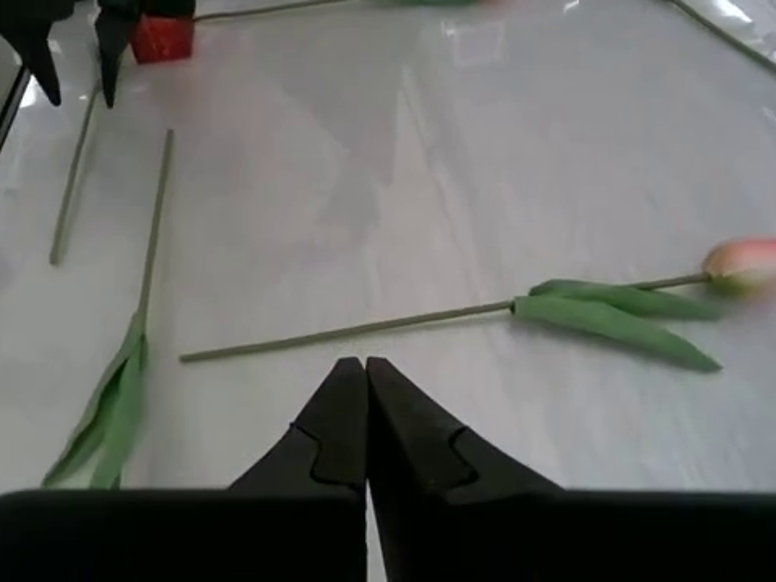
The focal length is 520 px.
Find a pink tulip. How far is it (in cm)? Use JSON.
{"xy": [750, 265], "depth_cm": 25.5}
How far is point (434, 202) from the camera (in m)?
0.34
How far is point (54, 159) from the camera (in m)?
0.42
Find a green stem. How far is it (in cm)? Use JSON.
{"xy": [337, 333], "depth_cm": 29.4}
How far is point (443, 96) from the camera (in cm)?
40.1
